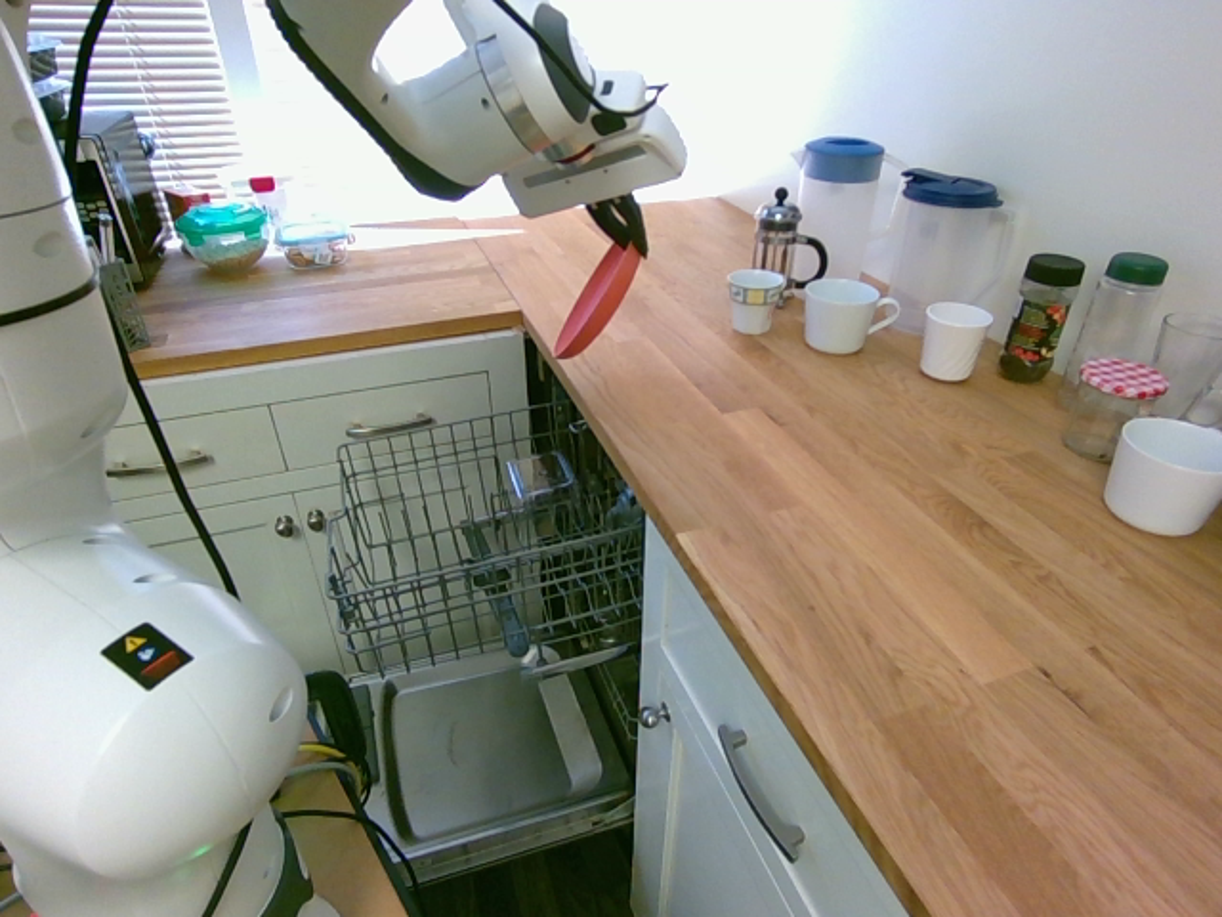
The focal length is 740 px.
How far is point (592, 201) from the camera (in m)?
0.801
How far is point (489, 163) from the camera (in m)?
0.616
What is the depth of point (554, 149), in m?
0.711
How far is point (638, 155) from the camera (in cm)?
73.0
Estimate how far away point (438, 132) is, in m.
0.592
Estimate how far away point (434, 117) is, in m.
0.589
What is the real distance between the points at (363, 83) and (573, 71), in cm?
16.7
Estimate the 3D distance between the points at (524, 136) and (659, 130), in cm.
16.4
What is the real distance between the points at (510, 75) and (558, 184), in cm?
21.2
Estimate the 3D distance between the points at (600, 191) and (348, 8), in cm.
38.3
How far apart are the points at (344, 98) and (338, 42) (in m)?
0.061
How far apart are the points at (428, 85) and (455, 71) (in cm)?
2.5
